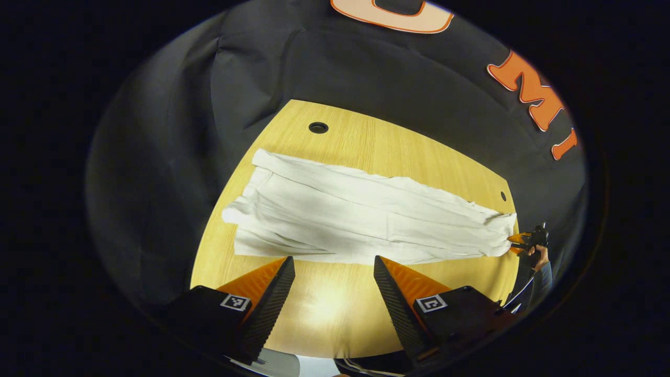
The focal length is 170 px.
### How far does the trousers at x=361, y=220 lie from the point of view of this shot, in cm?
33.2 cm

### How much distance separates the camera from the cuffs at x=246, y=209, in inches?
10.8 in

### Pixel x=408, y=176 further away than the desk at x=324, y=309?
yes

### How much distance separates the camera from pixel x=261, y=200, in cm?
30.7 cm

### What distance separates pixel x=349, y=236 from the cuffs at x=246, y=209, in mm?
201 mm

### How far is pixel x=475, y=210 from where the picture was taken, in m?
0.401 m

